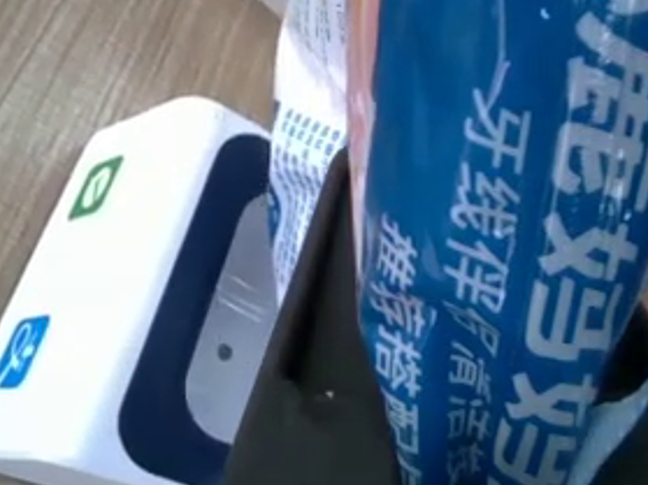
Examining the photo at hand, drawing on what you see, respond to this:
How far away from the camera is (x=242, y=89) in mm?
264

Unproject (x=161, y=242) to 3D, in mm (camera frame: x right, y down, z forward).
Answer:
(-36, 0, 172)

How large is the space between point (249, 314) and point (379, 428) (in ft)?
0.354

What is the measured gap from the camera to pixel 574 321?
0.059 meters

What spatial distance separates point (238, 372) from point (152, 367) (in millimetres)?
20

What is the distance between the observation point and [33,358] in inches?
6.79

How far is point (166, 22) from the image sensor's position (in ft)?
0.817

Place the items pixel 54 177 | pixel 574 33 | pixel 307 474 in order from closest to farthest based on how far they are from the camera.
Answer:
pixel 574 33 → pixel 307 474 → pixel 54 177

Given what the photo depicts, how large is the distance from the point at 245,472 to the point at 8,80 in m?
0.176

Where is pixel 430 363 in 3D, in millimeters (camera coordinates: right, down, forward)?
(9, 10, 66)

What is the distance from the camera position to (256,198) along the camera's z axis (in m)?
0.187

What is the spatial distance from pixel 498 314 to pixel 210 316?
0.389ft

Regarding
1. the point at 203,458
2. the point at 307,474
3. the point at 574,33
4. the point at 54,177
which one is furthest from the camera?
the point at 54,177

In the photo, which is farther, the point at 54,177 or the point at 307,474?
the point at 54,177

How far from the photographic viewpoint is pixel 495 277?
0.059 metres

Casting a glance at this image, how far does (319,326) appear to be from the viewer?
3.27 inches

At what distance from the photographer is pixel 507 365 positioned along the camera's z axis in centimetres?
6.3

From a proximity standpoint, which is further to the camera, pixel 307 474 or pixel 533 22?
pixel 307 474

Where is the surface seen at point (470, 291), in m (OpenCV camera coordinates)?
(0.012, 0.004, 0.061)

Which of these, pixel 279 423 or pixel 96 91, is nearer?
pixel 279 423

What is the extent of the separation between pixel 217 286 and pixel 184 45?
0.110m

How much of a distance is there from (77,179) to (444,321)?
168 mm

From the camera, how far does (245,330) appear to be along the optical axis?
0.177 meters
